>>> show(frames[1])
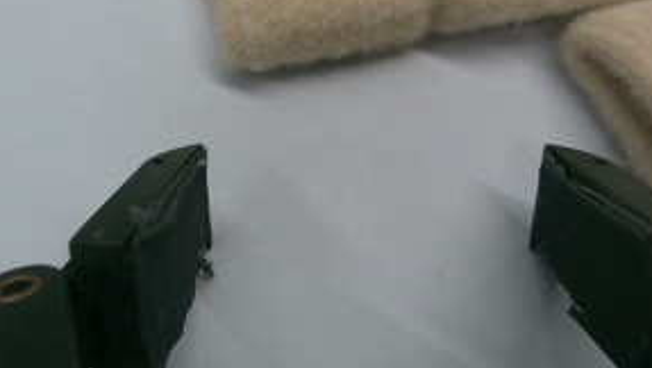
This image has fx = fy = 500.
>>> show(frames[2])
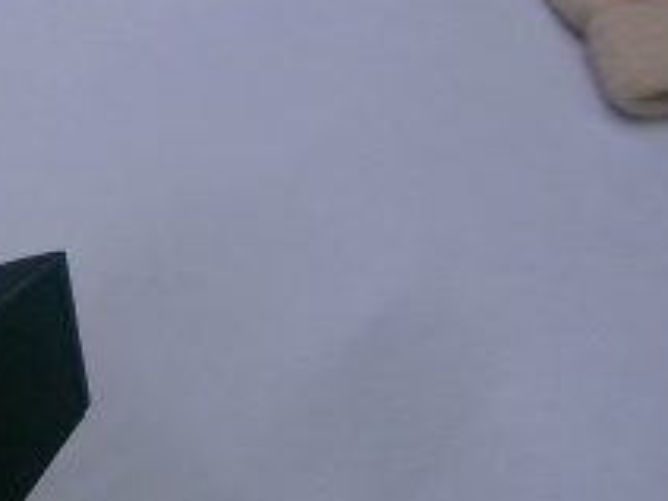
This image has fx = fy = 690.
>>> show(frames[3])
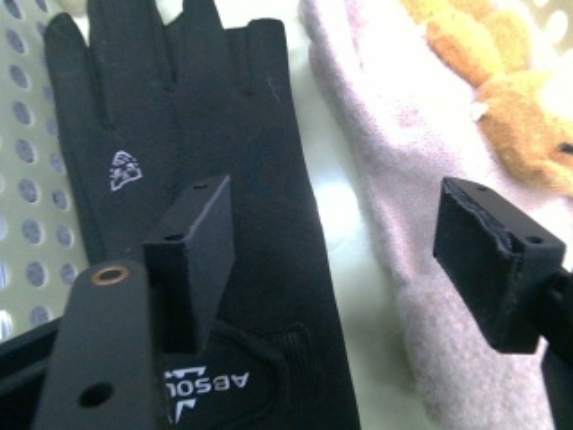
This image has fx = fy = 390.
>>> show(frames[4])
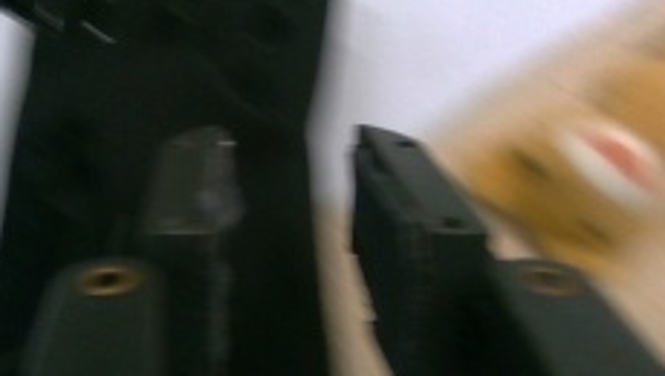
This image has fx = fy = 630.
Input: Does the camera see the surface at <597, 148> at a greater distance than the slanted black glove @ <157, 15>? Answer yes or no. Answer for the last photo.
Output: No.
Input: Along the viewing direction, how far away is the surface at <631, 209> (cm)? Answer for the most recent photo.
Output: Approx. 16.4cm.
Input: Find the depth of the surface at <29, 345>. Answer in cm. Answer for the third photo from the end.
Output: Approx. 7.5cm.
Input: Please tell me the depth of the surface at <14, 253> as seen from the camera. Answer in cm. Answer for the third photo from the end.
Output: Approx. 25.9cm.
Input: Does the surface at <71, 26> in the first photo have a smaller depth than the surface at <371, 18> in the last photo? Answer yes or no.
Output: Yes.
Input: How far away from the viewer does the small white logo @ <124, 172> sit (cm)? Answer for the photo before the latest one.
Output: Approx. 16.8cm.
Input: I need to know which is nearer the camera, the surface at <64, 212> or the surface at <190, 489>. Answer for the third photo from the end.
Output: The surface at <190, 489>.
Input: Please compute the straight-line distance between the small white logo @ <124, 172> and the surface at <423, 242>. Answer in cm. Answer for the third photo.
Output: Approx. 12.6cm.
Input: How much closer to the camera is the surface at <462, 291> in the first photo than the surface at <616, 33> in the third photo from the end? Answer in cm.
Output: 18.4cm.
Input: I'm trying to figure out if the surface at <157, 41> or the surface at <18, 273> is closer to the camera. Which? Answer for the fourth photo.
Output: The surface at <18, 273>.
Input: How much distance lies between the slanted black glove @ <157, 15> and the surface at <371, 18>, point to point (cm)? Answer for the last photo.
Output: Approx. 7.5cm.
